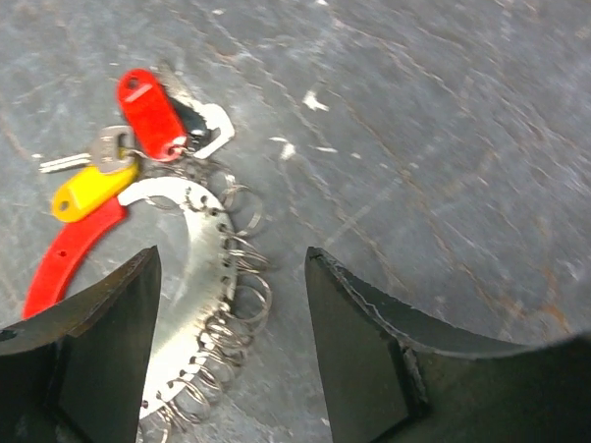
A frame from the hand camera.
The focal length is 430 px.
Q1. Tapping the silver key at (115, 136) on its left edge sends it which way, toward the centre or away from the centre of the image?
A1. toward the centre

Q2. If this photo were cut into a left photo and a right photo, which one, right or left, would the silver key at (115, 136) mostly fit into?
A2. left

